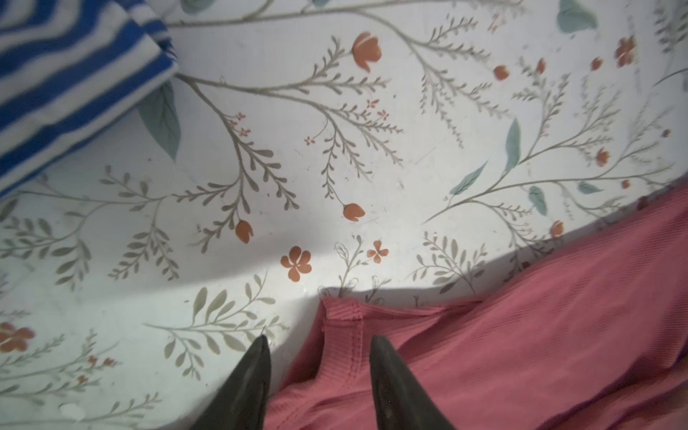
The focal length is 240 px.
Sliding the red-pink cloth at pixel x=562, y=353 over to the striped cloth at pixel x=87, y=54 would move it in the image in this vertical direction: up.
the striped cloth at pixel x=87, y=54 is the destination; in depth from the camera, the red-pink cloth at pixel x=562, y=353 goes closer
direction to move the striped cloth at pixel x=87, y=54 to reach the red-pink cloth at pixel x=562, y=353, left or right: right
